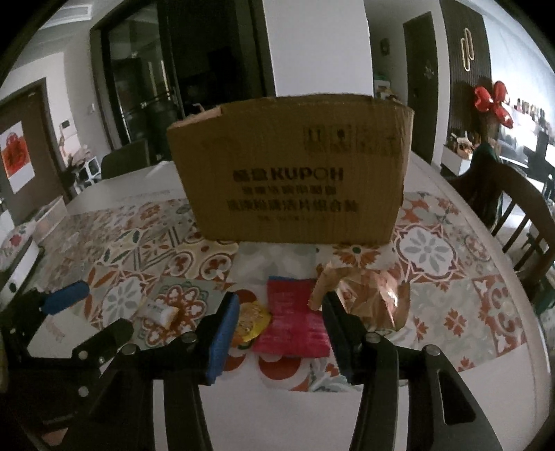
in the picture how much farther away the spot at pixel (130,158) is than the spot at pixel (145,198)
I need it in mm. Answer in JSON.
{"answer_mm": 261}
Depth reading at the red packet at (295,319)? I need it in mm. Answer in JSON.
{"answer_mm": 147}
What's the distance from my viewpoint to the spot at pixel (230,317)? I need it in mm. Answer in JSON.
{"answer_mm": 95}
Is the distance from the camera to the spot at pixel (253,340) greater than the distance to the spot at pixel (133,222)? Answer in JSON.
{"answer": false}
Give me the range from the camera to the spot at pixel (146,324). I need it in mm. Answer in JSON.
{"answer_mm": 178}
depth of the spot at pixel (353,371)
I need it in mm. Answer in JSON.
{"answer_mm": 61}
